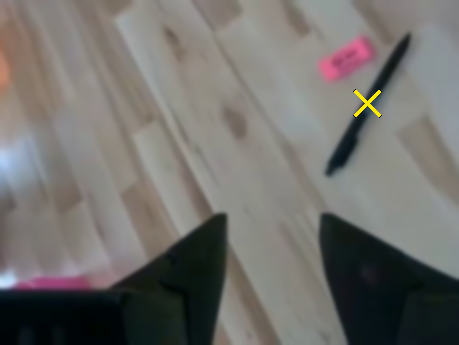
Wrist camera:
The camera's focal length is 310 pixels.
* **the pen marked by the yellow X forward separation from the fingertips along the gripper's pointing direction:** 18.4cm.
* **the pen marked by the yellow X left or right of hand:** Right.
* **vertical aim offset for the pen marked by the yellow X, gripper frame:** 2.1cm up.
